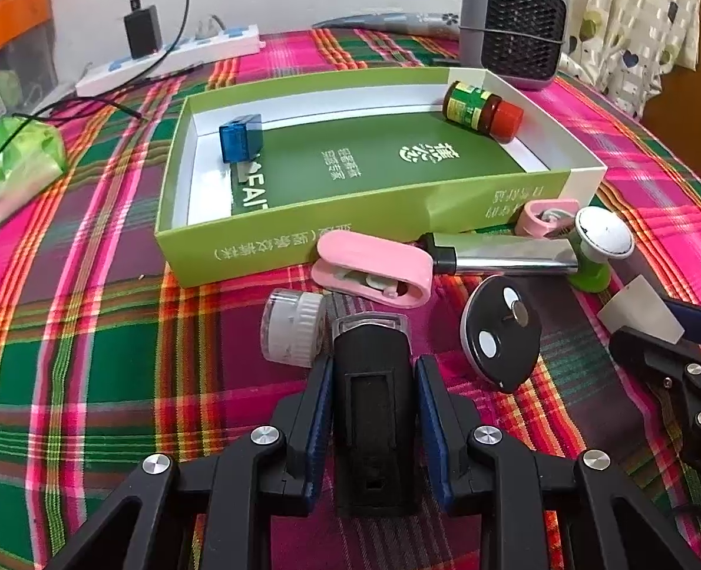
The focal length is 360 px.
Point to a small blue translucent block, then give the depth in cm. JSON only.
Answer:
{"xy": [241, 137], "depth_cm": 17.6}

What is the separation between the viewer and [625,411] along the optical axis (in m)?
0.117

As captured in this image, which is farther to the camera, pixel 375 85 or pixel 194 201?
pixel 375 85

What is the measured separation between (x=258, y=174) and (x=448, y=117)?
0.145 m

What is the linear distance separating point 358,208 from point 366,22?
1.477 feet

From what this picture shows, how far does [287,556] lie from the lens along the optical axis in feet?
0.303

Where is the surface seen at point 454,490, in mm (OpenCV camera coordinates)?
(21, 43, 66)

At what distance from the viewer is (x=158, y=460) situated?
2.63 inches

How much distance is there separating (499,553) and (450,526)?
0.065 m

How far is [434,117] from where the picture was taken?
9.95 inches

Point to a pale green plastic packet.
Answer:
[16,165]

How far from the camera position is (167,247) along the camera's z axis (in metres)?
0.132

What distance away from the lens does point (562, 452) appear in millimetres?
110

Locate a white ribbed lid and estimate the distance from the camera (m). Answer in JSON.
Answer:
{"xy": [292, 325], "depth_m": 0.118}

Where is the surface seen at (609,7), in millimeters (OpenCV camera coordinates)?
(482, -523, 398)

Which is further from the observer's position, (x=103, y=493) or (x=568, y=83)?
(x=568, y=83)

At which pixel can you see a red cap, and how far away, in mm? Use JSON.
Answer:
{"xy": [507, 122], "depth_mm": 218}

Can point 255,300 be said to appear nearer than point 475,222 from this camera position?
Yes

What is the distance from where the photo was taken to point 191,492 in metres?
0.065

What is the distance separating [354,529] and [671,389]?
130 mm

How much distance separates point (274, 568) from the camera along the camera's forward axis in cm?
8.9

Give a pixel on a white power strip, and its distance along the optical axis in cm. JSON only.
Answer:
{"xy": [172, 60], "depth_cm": 34.2}

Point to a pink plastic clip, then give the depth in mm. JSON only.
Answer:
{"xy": [372, 269], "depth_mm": 135}
